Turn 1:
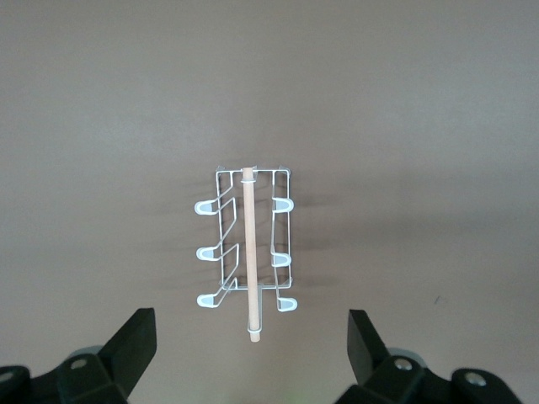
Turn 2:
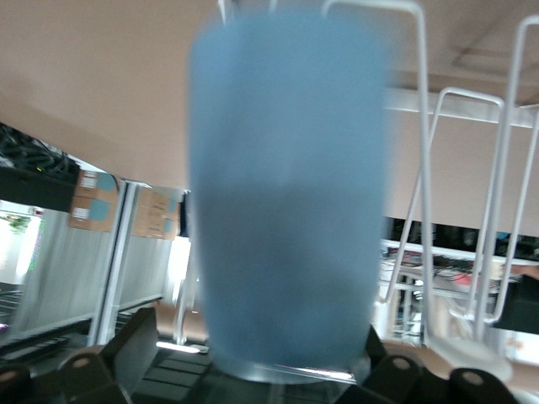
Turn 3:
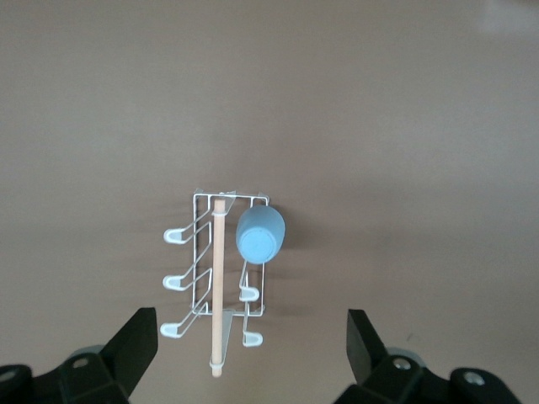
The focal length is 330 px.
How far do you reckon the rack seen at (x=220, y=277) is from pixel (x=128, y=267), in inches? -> Roughly 10.5in in a straight line.
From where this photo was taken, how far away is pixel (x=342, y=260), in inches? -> I'd say 24.4in.
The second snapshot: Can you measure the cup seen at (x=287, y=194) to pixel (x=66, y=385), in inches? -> I get 3.4in.
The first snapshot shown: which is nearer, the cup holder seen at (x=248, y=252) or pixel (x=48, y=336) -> The cup holder seen at (x=248, y=252) is closest.
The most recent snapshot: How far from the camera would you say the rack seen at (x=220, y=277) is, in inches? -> Estimated at 17.2in.
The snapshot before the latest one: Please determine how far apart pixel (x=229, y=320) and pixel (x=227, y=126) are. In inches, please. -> The distance is about 2.6in.
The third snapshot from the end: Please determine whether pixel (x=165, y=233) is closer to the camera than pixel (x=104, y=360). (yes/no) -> no
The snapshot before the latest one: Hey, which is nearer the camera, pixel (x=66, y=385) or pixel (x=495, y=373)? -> Pixel (x=66, y=385).
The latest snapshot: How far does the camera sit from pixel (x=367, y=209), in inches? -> 23.9in, roughly.
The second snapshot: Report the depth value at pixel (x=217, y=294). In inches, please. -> I'd say 4.5in.
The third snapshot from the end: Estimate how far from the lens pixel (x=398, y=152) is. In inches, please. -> Estimated at 23.7in.
